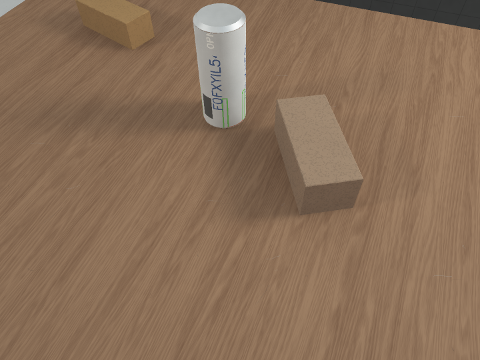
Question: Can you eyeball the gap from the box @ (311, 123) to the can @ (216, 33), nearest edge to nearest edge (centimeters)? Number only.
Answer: 4

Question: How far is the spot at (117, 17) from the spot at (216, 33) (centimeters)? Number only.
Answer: 26

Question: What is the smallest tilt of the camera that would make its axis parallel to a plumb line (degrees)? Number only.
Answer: 39

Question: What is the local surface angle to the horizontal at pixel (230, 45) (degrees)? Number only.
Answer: 90

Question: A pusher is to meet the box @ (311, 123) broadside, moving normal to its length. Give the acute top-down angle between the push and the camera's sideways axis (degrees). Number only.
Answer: 8

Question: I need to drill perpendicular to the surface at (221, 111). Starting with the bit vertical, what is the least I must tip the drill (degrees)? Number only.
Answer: 90

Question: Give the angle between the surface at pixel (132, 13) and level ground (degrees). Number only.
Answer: 0

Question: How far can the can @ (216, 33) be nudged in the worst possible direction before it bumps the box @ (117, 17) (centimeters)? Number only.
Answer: 18

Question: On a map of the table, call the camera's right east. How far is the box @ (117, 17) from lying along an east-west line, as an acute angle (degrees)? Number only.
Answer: 38

